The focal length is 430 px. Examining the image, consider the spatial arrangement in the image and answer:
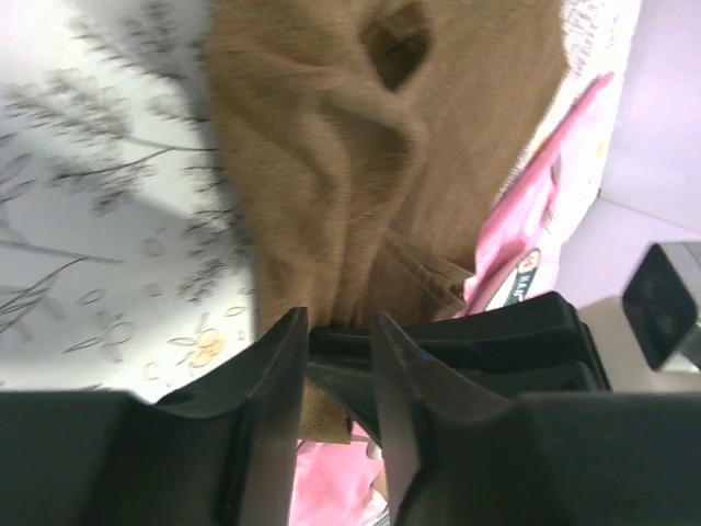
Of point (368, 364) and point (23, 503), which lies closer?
point (23, 503)

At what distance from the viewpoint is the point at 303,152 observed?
0.122m

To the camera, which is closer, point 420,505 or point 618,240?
point 420,505

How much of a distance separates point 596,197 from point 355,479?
2.489 feet

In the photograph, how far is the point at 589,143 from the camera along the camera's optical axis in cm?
46.4

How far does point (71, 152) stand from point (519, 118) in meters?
0.286

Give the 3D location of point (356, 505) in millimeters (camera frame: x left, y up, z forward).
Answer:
(-16, -254, 454)

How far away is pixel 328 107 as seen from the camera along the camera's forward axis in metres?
0.110

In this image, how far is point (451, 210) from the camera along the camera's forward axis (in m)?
0.282

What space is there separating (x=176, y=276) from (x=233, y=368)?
57 mm

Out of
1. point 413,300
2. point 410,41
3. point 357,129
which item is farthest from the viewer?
point 413,300

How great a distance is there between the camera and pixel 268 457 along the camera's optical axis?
0.064 meters

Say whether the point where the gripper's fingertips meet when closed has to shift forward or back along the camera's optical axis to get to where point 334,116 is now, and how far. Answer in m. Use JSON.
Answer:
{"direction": "back", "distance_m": 0.036}

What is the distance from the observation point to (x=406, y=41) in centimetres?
14.1

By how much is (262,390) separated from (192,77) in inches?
3.17

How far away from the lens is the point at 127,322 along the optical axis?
130 millimetres

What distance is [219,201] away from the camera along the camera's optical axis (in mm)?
135

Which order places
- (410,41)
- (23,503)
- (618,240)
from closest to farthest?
(23,503), (410,41), (618,240)

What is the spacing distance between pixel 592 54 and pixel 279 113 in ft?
1.205

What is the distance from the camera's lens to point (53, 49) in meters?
0.084

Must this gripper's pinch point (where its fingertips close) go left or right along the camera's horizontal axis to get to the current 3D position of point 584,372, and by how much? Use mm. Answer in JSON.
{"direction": "right", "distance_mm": 98}

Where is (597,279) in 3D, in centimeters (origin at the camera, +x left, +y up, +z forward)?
(-49.5, -2.5, 82.4)

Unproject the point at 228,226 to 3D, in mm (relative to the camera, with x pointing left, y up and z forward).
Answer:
(38, 14, 143)

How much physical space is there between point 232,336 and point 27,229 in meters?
0.089

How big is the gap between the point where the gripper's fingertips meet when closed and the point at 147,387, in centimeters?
7.1

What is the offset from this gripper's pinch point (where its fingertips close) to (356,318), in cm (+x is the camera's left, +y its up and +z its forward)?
(-0.9, -0.7, 6.4)
